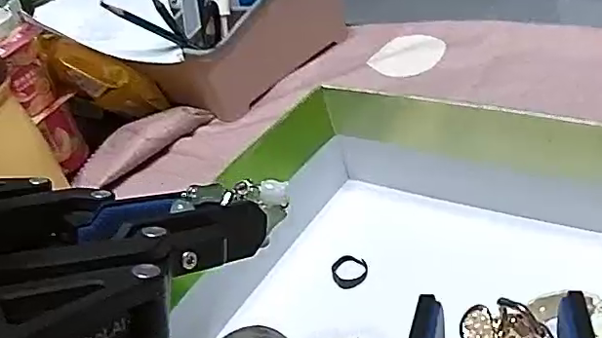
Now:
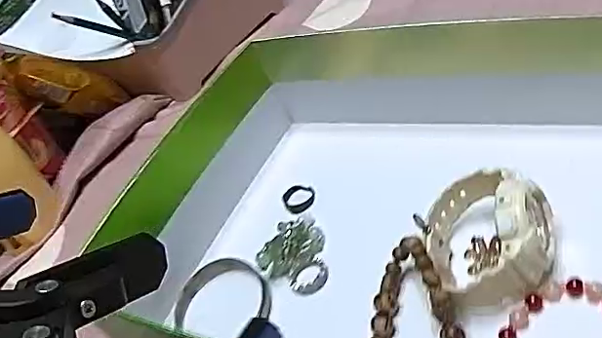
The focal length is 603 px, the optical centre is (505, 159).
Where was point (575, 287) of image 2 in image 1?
out of view
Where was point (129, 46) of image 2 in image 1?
[178, 52]
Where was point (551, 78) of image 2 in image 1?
out of view
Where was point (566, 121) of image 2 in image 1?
out of view
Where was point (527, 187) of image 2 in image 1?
out of view
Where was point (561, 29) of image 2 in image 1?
out of view
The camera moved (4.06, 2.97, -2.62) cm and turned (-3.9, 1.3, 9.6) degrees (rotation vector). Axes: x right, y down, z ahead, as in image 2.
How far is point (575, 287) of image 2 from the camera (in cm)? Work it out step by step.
Same point in image 1: out of view, so can't triangulate
Depth by eye ≈ 25.9 cm
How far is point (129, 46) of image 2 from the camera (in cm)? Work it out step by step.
Same point in image 1: (178, 52)
Lens distortion: too large to triangulate
Depth by eye ≈ 44.6 cm
